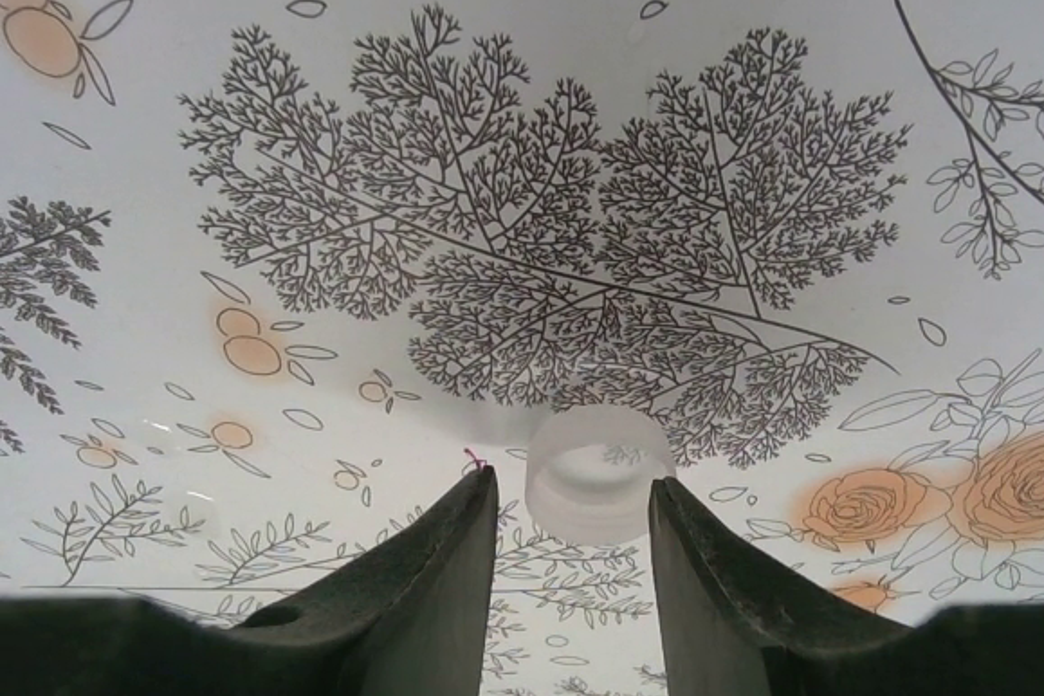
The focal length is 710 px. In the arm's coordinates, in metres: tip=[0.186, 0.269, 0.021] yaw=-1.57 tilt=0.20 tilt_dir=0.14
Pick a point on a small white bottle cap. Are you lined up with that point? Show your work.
Small white bottle cap: pixel (586, 494)
Spot straight below the gripper: (573, 474)
Error right in the picture ≈ 0.003 m
Error up in the picture ≈ -0.005 m
Picture right, in the arm's axes = (cos(yaw), sin(yaw)) = (cos(-1.57), sin(-1.57)) = (0.001, -1.000)
Picture up, in the arm's axes = (-sin(yaw), cos(yaw)) = (1.000, 0.001)
Move = error right * picture right + error up * picture up = 0.003 * (0.001, -1.000) + (-0.005) * (1.000, 0.001) = (-0.005, -0.003) m
Goal = tip + move = (0.186, 0.269) + (-0.005, -0.003) = (0.181, 0.266) m
Distance to move = sqrt((-0.005)^2 + (-0.003)^2) = 0.006 m
Lined up (within 0.02 m)? 0.006 < 0.02, so yes
